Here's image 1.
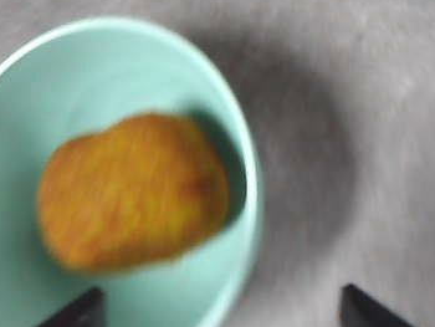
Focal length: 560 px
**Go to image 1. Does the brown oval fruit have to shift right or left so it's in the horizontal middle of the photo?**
Right.

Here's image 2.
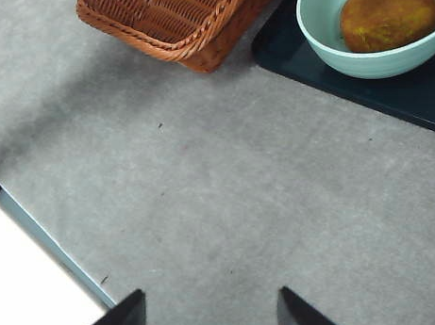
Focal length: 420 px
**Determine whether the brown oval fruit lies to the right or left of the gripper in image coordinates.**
Right.

